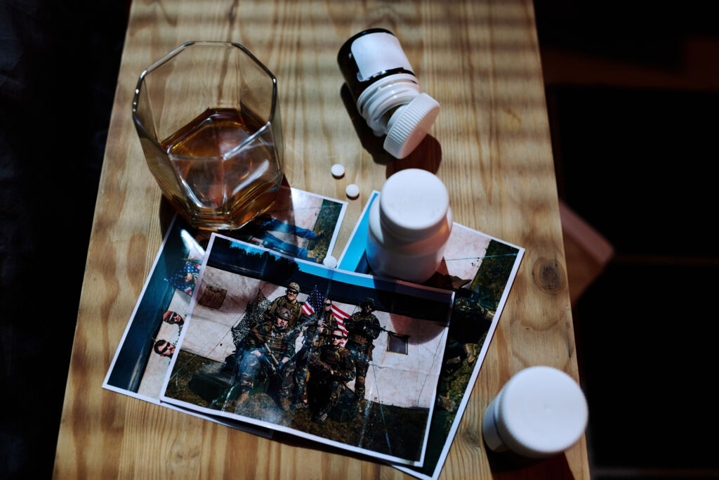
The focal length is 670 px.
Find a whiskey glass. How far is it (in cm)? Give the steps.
Pixel: (211, 132)
Opposite edges: (189, 41), (234, 228)
Span in the image = sqrt((234 - 189)^2 + (228 - 41)^2) = 192 px
Physical span: about 11.2 cm
Distance = focal length * physical span / span in the image = 670 * 11.2 / 192 = 39.1 cm
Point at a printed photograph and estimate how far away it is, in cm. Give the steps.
Pixel: (311, 351)
Opposite edges: (186, 320), (437, 383)
Span in the image = sqrt((437 - 186)^2 + (383 - 320)^2) = 259 px
Physical span: about 14.6 cm
Distance = focal length * physical span / span in the image = 670 * 14.6 / 259 = 37.8 cm
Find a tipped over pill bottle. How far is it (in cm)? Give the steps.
Pixel: (386, 90)
Opposite edges: (357, 34), (415, 146)
Span in the image = sqrt((415 - 357)^2 + (146 - 34)^2) = 126 px
Physical span: about 7.4 cm
Distance = focal length * physical span / span in the image = 670 * 7.4 / 126 = 39.3 cm
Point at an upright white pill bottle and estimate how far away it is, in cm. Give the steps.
Pixel: (409, 226)
Opposite edges: (397, 277), (420, 170)
Span in the image = sqrt((420 - 397)^2 + (277 - 170)^2) = 109 px
Physical span: about 5.5 cm
Distance = focal length * physical span / span in the image = 670 * 5.5 / 109 = 33.8 cm
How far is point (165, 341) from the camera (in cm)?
38.1
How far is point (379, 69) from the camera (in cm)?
39.3
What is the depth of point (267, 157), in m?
0.385
